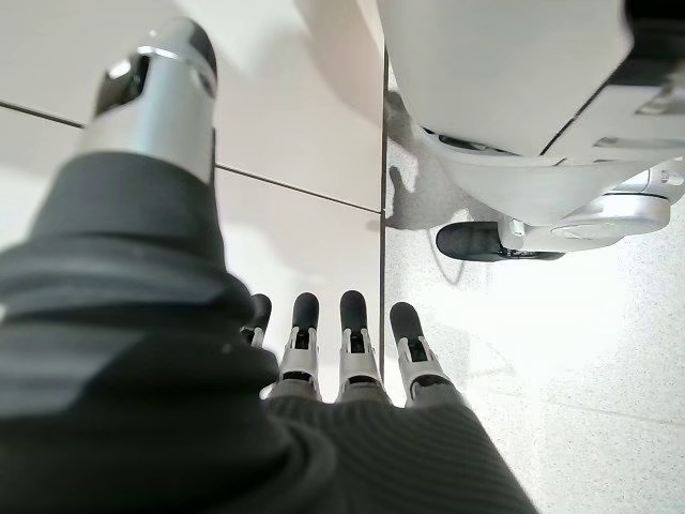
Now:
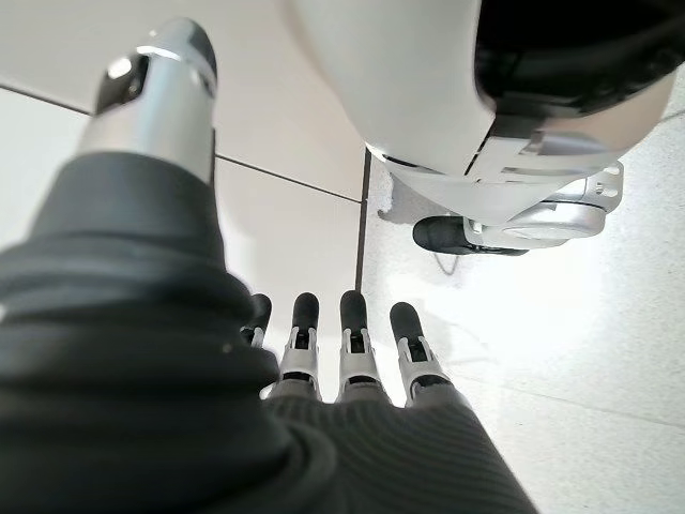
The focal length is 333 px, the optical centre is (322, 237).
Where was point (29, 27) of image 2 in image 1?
[41, 38]
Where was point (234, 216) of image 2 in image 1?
[257, 233]
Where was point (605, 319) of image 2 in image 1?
[653, 323]
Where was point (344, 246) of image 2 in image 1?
[365, 259]
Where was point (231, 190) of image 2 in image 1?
[253, 205]
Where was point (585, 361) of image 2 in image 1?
[636, 369]
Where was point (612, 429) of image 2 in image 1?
[670, 442]
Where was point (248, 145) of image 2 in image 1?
[268, 157]
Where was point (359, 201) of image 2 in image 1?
[378, 212]
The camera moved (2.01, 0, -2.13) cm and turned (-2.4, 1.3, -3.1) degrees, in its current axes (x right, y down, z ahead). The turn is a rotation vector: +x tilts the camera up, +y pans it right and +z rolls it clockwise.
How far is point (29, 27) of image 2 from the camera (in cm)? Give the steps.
In image 1: (41, 38)
Lens distortion: too large to triangulate
Estimated depth ≈ 17.7 cm
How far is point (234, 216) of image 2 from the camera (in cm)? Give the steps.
In image 1: (257, 233)
Lens distortion: small
Without the rotation = (257, 233) rotated by (2.4, -1.3, 3.1) degrees = (250, 215)
Shift in x = 250 - 234 = 16 px
Pixels from centre = 250 - 322 = -72 px
Depth = (focal length · move right - pixels from centre · move ahead) / shift = (333 · 2.01 - (-72) · (-2.13)) / 16 = (669.33 - 153.36) / 16 = 515.97 / 16 = 32.2 cm
